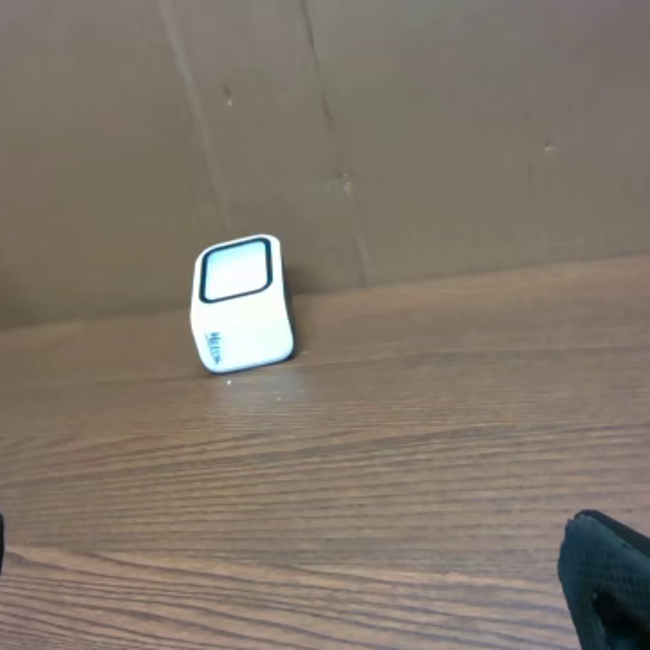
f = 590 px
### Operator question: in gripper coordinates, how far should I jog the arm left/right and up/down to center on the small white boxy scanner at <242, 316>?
40 mm left; 144 mm down

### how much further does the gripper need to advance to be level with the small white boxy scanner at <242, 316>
412 mm

